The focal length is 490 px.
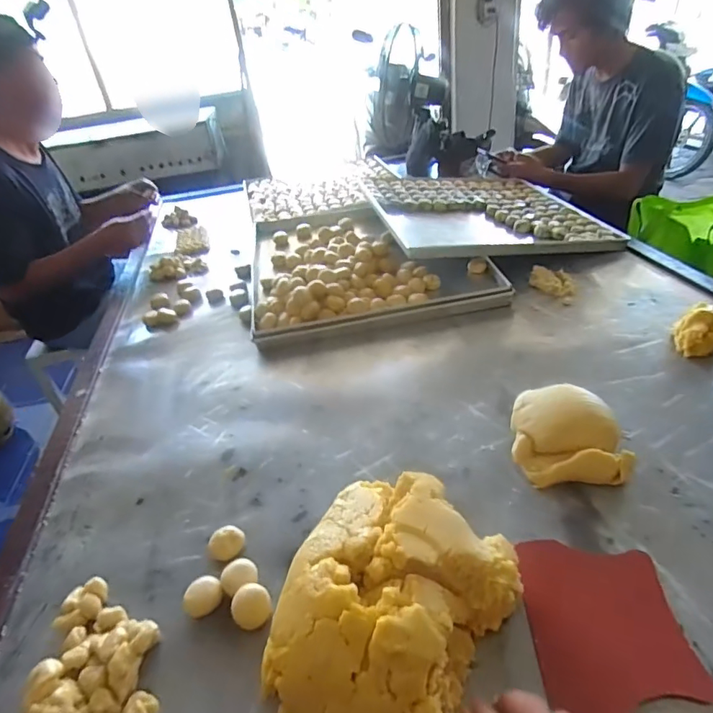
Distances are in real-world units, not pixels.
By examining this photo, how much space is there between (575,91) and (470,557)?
59.87 inches

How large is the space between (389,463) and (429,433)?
7.5 centimetres

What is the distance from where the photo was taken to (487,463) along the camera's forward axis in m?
0.625

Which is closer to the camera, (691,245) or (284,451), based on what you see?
(284,451)

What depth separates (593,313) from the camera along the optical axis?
0.865 metres

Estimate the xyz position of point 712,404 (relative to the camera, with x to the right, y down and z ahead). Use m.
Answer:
(0.487, 0.066, 0.671)

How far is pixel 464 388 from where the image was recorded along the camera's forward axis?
75.7cm

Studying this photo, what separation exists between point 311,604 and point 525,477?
308 mm

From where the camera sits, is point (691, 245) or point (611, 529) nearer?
point (611, 529)

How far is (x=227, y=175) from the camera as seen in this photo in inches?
105.21

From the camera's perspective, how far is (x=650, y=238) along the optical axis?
4.141 ft

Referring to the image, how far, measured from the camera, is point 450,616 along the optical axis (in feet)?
1.396

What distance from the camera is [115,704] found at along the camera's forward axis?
17.46 inches

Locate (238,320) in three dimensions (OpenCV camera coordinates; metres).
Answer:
(-0.245, -0.074, 1.014)

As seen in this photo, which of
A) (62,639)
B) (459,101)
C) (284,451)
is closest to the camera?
(62,639)

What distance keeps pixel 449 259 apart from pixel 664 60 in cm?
85.1

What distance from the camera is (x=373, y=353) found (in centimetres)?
85.9

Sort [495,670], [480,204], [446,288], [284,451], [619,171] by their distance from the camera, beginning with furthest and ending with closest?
[619,171] → [480,204] → [446,288] → [284,451] → [495,670]

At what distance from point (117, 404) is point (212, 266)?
50.3 centimetres

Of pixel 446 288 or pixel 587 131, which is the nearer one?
pixel 446 288

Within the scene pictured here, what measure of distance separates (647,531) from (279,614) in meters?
0.396

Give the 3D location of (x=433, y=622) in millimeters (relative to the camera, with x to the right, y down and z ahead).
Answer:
(65, 222, 409)

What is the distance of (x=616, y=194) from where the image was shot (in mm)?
1374
